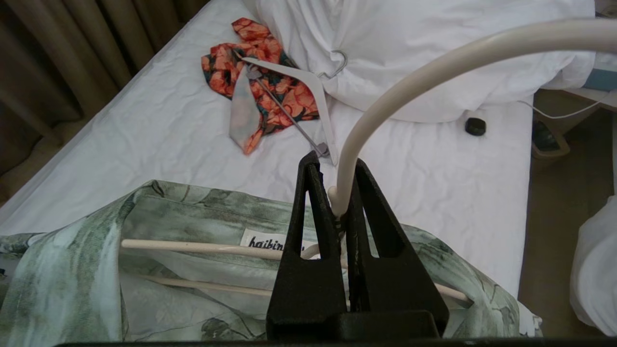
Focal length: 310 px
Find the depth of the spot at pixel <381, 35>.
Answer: Approx. 783 mm
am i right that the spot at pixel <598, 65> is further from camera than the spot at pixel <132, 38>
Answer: No
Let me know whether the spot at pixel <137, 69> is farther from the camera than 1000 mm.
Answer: Yes
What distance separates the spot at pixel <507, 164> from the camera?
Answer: Approx. 879 mm
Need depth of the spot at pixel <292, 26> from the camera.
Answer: Approx. 928 mm
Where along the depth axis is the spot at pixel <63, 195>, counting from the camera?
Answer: Approx. 739 mm
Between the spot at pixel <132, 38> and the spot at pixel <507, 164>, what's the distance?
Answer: Approx. 1675 mm
